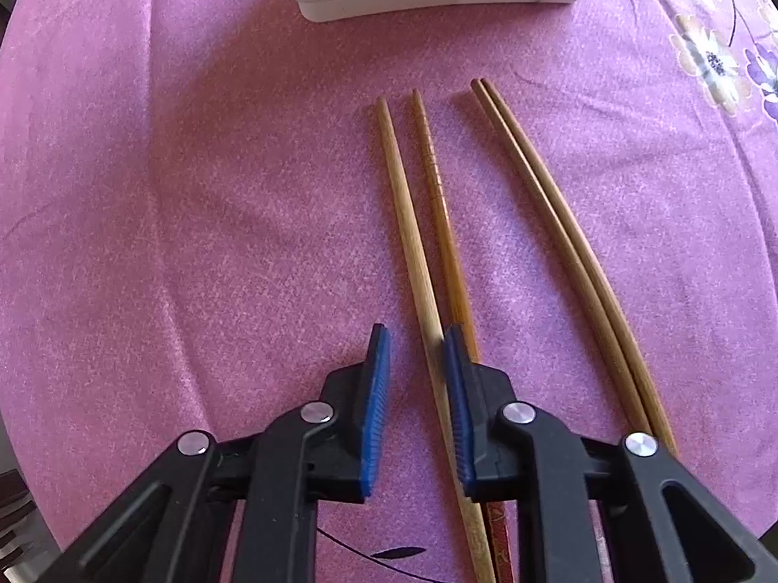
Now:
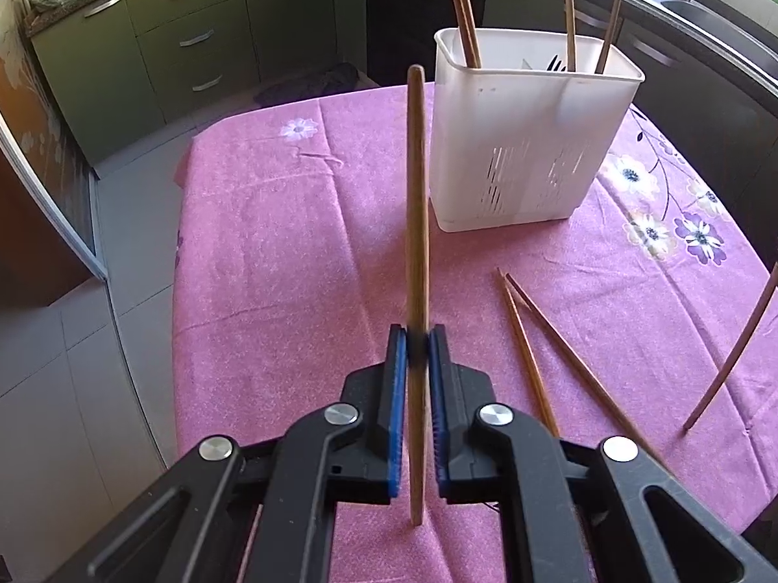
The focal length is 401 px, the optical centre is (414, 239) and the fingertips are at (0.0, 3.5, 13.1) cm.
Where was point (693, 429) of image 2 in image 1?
[726, 433]
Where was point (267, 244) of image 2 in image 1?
[52, 102]
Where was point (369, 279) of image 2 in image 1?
[163, 134]
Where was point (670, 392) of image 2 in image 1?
[709, 371]
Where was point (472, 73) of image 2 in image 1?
out of view
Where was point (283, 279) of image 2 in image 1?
[60, 157]
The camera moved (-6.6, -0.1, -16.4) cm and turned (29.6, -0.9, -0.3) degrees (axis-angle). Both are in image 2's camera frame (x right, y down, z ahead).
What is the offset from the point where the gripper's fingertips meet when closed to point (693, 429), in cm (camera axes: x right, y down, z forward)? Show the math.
In image 1: (726, 433)
Lens distortion: significant, but it mostly cancels in the depth
With the camera's turn undone = (726, 433) rotated by (-29.6, 0.9, 0.3) degrees = (925, 833)
Parallax in y = 833 - 429 = 404 px
Pixels from centre = 833 - 239 = 594 px
Depth = (focal length × move down - pixels from centre × move ahead) / parallax = (401 × (-0.1) - 594 × (-16.4)) / 404 = (-40.1 - (-9741.6)) / 404 = 9701.5 / 404 = 24.0 cm
Right of the camera ≈ 22.8 cm
Down from the camera ≈ 15.5 cm
From the fingertips = (right, down, depth) - fingertips = (22.8, 15.5, 24.0) - (0.0, 3.5, 13.1) = (22.8, 12.0, 10.9) cm
Between the fingers? no
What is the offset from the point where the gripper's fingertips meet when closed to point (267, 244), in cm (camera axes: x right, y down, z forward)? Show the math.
In image 1: (52, 102)
Lens distortion: too large to triangulate
Depth by eye ≈ 32.2 cm
Right of the camera ≈ -12.4 cm
Down from the camera ≈ 0.4 cm
From the fingertips = (right, down, depth) - fingertips = (-12.4, 0.4, 32.2) - (0.0, 3.5, 13.1) = (-12.4, -3.1, 19.1) cm
Between the fingers? no
